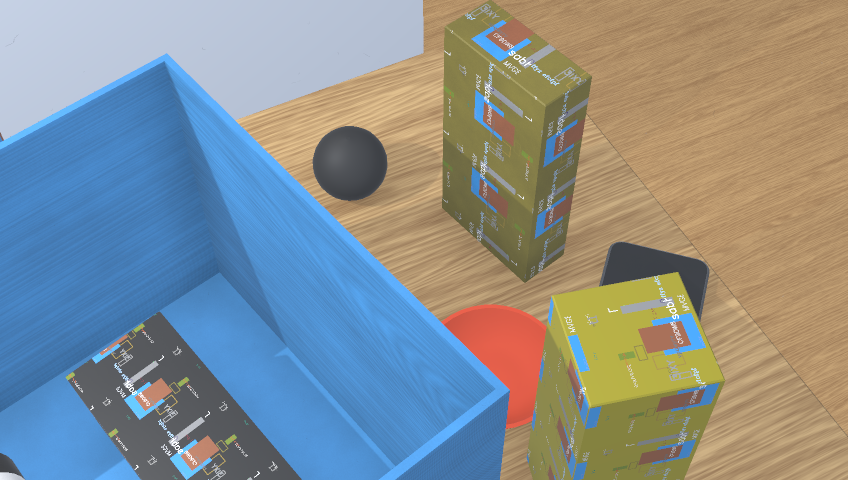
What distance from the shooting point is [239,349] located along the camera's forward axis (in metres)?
0.797

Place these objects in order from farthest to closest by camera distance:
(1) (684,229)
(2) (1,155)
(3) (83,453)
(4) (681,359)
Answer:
(1) (684,229), (3) (83,453), (2) (1,155), (4) (681,359)

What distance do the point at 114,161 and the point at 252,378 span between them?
18.7cm

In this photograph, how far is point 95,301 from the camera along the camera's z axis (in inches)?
29.97

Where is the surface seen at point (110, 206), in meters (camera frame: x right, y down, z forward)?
(-0.199, -0.021, 0.712)

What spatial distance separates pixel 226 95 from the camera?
119.5cm

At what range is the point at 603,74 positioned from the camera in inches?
82.27

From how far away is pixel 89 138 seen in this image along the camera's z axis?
662 millimetres

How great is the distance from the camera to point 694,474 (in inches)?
29.16

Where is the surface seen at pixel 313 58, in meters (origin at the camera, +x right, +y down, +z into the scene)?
(-0.120, -0.197, 1.214)

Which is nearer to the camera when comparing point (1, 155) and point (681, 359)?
point (681, 359)

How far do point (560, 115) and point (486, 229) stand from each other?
0.510ft

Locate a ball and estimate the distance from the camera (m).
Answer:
[350, 163], 0.838 m

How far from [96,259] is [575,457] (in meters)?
0.341

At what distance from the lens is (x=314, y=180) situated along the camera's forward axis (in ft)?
2.934

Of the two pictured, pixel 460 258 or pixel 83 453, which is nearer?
pixel 83 453

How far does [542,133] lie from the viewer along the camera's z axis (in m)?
0.701

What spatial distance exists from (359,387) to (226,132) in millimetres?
183
